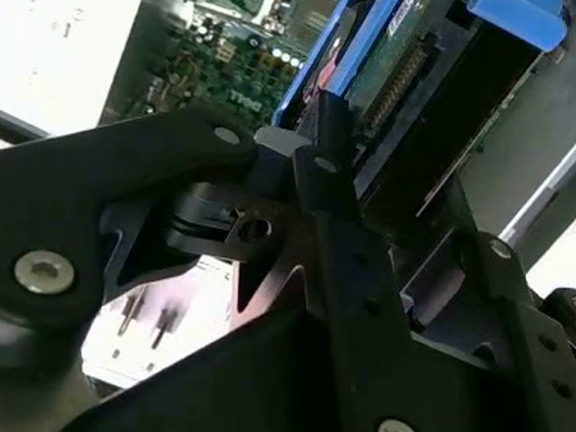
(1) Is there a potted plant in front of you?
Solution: No, there is no potted plant in view.
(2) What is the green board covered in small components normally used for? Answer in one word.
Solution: Electronics
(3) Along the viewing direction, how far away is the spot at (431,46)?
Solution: 122 millimetres, roughly.
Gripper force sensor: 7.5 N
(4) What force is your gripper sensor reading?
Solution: 7.5 N
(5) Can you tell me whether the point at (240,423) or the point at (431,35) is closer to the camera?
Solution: The point at (240,423) is the nearer one.
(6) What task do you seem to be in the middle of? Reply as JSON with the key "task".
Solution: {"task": "handling a part among computer hardware with the gripper"}
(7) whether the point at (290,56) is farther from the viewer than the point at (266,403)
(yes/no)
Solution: Yes
